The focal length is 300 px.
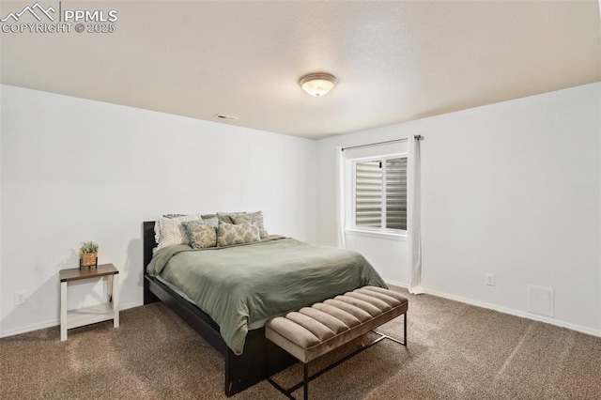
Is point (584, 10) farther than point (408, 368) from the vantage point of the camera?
No

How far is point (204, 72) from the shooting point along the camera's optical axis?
2.55 m

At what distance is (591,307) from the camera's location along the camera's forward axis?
2830mm

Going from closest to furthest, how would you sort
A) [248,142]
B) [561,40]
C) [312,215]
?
[561,40] < [248,142] < [312,215]

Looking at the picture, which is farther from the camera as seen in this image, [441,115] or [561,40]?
[441,115]

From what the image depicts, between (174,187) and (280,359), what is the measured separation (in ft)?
8.46

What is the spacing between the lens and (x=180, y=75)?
103 inches

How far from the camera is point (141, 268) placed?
3.60m

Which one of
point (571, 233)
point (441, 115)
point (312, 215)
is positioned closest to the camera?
point (571, 233)

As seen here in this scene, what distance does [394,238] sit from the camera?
4.43 m

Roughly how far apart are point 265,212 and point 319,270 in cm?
240

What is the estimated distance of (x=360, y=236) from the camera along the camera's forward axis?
16.1 feet

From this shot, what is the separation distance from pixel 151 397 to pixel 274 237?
233cm

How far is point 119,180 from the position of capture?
136 inches

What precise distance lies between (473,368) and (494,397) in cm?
32

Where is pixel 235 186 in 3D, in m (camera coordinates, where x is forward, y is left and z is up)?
(4.50, 0.96, 0.20)

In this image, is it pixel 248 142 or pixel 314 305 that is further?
pixel 248 142

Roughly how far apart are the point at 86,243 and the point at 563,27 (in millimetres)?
4312

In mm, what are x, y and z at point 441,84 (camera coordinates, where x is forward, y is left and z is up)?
(2836, -1315, 1070)

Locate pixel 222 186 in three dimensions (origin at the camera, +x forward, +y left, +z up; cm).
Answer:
(435, 112, 19)

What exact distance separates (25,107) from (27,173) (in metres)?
0.63

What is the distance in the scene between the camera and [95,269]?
120 inches

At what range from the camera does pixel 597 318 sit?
280cm
